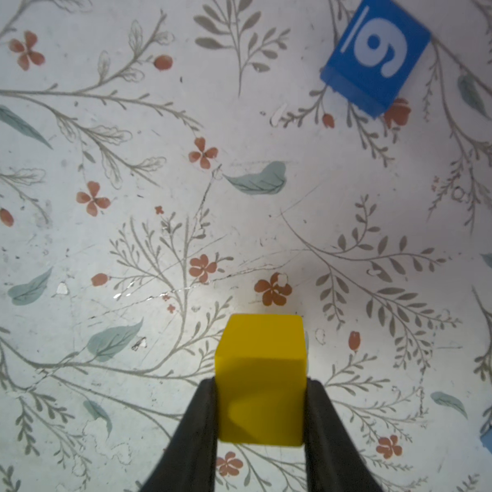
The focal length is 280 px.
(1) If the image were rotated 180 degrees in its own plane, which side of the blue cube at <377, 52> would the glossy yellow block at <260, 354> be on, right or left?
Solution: right
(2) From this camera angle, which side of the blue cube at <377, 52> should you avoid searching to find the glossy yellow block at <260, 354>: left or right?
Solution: right
